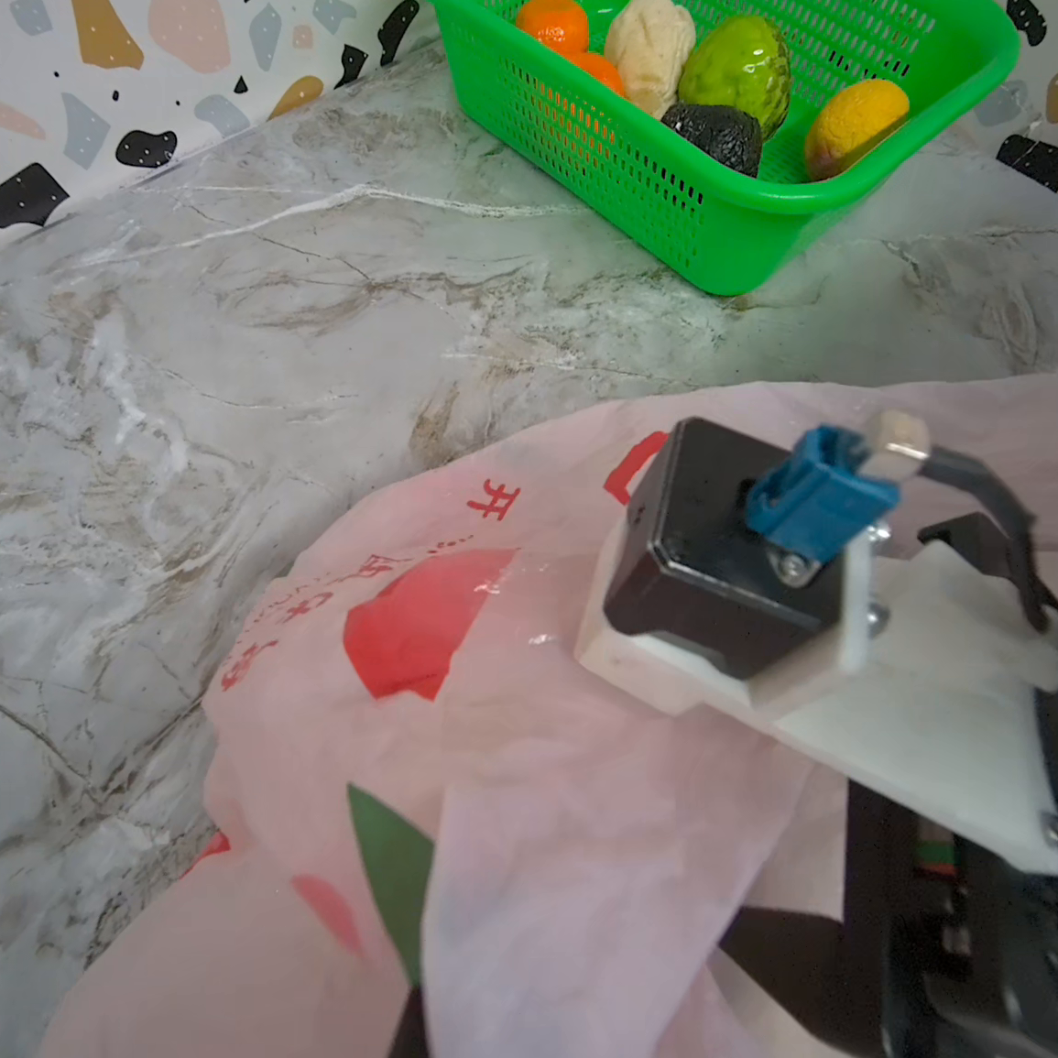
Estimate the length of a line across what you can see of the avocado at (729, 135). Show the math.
Actual size ~ 6.5 cm
Opposite edges: (676, 104), (761, 153)
Size in the image = sqrt((761 - 676)**2 + (153 - 104)**2) = 98 px
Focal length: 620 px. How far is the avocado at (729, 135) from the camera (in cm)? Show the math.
Distance = focal length * actual size / size in the image = 620 * 6.5 / 98 = 41.1 cm
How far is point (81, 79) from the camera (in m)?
0.44
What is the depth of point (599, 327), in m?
0.41
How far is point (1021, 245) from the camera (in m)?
0.44
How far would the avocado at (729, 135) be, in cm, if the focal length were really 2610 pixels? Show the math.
Distance = focal length * actual size / size in the image = 2610 * 6.5 / 98 = 173.1 cm
